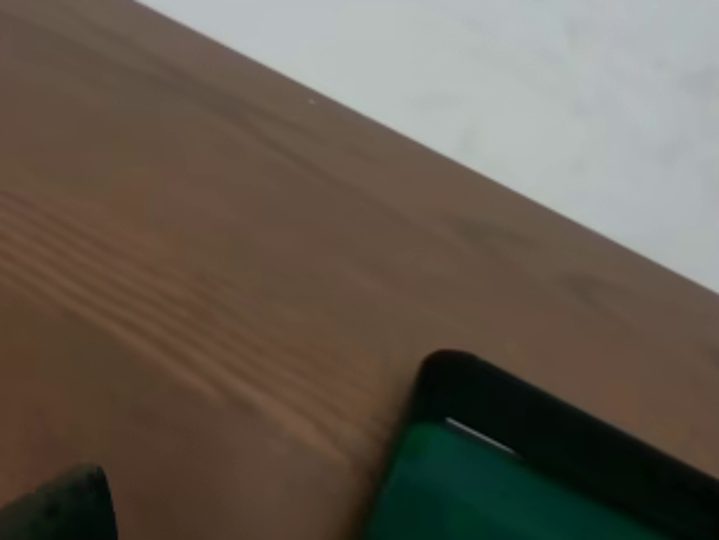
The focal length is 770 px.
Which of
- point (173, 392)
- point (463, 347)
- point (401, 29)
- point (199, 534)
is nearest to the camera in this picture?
point (199, 534)

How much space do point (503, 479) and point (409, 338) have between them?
10.4 centimetres

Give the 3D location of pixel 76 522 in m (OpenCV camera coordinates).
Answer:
(-0.031, 0.028, 0.088)

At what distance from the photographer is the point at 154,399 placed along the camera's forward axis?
12.59 inches

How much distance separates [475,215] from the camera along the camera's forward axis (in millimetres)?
572

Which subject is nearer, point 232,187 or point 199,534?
point 199,534

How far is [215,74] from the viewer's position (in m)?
0.602

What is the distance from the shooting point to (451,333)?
43.9 cm

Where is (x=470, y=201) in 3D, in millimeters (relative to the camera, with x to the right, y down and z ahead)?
(86, -53, 587)

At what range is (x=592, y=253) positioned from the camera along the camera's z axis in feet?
1.952

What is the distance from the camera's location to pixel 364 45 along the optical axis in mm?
617

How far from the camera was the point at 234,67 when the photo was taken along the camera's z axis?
2.044ft

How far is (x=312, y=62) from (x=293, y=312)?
0.305 metres

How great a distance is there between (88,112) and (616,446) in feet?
1.198

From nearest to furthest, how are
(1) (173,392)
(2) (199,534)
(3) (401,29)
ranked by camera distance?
1. (2) (199,534)
2. (1) (173,392)
3. (3) (401,29)

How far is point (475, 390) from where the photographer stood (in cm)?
35.6

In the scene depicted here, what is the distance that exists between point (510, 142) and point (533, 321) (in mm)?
190

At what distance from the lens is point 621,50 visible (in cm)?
55.6

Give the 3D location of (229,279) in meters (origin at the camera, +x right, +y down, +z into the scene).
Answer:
(-0.066, 0.005, 0.404)

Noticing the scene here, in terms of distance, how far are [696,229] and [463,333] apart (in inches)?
10.72

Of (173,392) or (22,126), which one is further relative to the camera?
(22,126)

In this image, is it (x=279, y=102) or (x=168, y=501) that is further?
(x=279, y=102)

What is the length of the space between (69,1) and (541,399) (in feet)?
1.588
